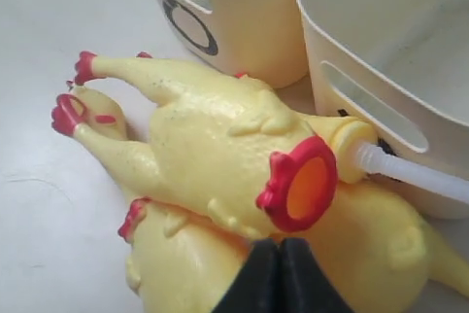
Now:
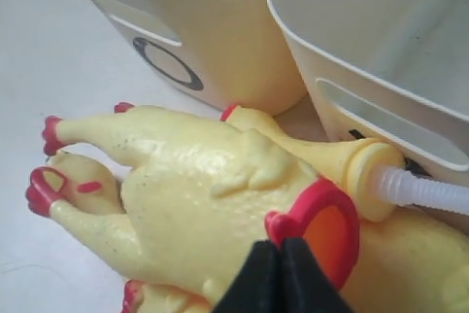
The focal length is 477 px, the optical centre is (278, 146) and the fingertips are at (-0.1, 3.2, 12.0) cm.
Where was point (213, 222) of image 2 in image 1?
[226, 154]
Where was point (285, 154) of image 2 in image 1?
[292, 111]
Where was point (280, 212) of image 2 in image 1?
[282, 152]
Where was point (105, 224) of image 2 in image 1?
[127, 147]
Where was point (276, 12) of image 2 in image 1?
[301, 2]
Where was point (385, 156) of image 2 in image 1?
[363, 133]
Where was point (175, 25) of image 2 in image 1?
out of view
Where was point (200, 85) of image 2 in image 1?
[215, 50]
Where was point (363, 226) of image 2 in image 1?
[338, 183]
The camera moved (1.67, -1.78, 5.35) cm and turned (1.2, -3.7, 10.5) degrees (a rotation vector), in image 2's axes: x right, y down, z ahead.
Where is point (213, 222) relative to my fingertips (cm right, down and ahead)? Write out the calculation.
Same point in image 1: (226, 154)
Lens distortion: small
With the camera's turn undone = (226, 154) rotated by (-1.2, 3.7, -10.5) degrees = (260, 170)
Shift in y = 170 − 222 = -52 px
Pixels from centre = 170 − 146 = 24 px
Depth = (focal length × move down − pixels from centre × move ahead) ÷ shift = (477 × (-1.78) − 24 × 5.35) ÷ (-52) = (-849.06 − 128.4) ÷ (-52) = -977.46 ÷ (-52) = 18.8 cm
Right of the camera = (x − centre x) × depth ÷ focal length = (213 − 278) × 18.8 ÷ 477 = -2.6 cm
Down from the camera = (y − centre y) × depth ÷ focal length = (222 − 146) × 18.8 ÷ 477 = 3.0 cm
From the fingertips = (right, down, depth) − fingertips = (-2.6, 3.0, 18.8) − (-0.1, 3.2, 12.0) = (-2.5, -0.2, 6.8) cm
Between the fingers? no
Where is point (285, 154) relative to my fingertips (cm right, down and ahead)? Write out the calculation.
Same point in image 1: (292, 111)
Lens distortion: small
With the camera's turn undone = (292, 111) rotated by (-1.2, 3.7, -10.5) degrees = (317, 116)
Shift in y = 116 − 154 = -38 px
Pixels from centre = 116 − 146 = -30 px
Depth = (focal length × move down − pixels from centre × move ahead) ÷ shift = (477 × (-1.78) − (-30) × 5.35) ÷ (-38) = (-849.06 − (-160.5)) ÷ (-38) = -688.56 ÷ (-38) = 18.1 cm
Right of the camera = (x − centre x) × depth ÷ focal length = (285 − 278) × 18.1 ÷ 477 = 0.3 cm
Down from the camera = (y − centre y) × depth ÷ focal length = (154 − 146) × 18.1 ÷ 477 = 0.3 cm
From the fingertips = (right, down, depth) − fingertips = (0.3, 0.3, 18.1) − (-0.1, 3.2, 12.0) = (0.4, -2.9, 6.1) cm
Between the fingers? no
